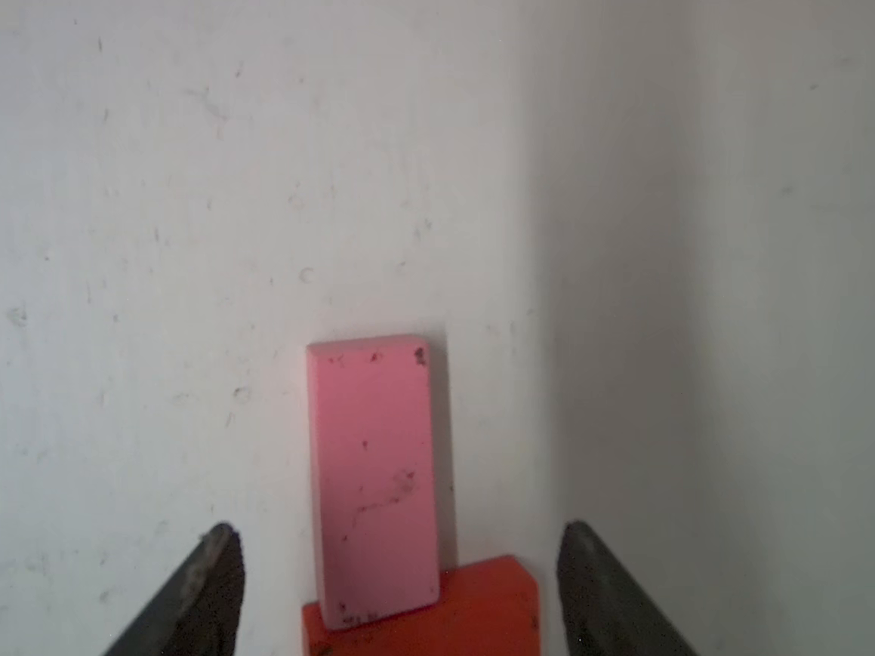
How wide must the gripper open to fit around the pink block seen at (377,562)? I need it in inches. 1.2 in.
